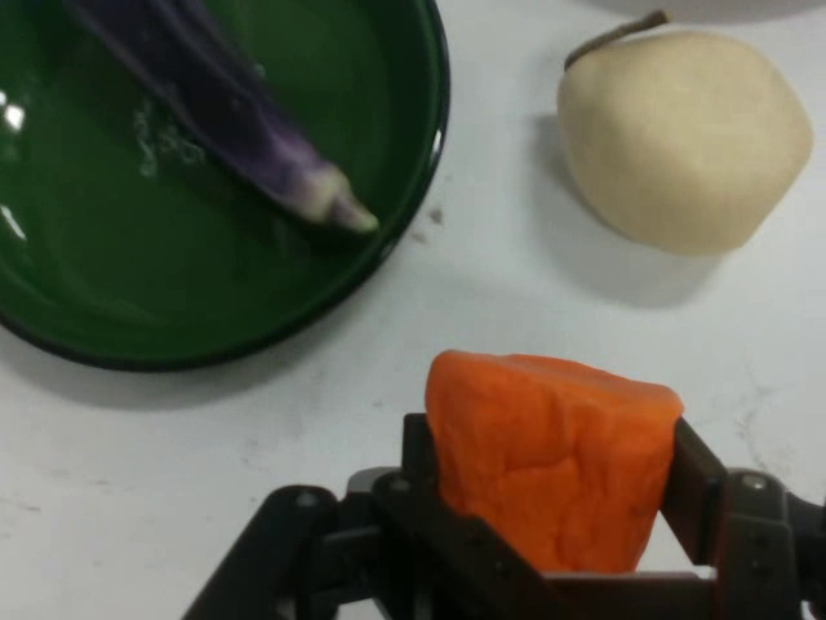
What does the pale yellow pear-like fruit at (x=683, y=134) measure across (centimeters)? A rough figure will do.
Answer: 9
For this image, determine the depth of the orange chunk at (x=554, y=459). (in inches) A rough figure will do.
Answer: 6
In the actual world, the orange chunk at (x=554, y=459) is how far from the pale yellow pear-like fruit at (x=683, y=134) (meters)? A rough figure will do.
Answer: 0.15
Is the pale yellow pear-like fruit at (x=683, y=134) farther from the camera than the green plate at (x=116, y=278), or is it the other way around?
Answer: green plate
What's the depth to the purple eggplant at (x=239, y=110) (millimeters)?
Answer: 307
